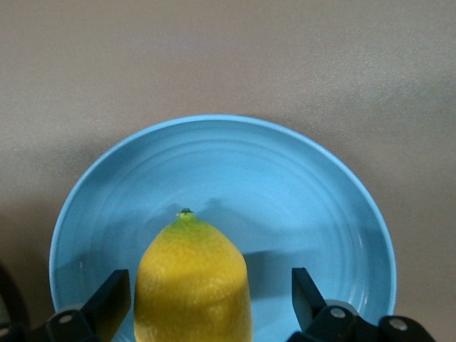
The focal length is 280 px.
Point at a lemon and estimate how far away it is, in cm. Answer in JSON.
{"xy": [192, 296], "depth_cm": 12.1}
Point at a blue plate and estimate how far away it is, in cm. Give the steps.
Pixel: (292, 206)
Edges: (67, 199), (393, 252)
Span in the image = √((393 − 67)² + (252 − 199)²) = 330 px
True span ≈ 17.8 cm
Depth = focal length × true span ÷ span in the image = 280 × 17.8 ÷ 330 = 15.1 cm
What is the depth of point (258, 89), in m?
0.164
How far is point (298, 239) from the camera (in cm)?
16.7
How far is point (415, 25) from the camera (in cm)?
15.4
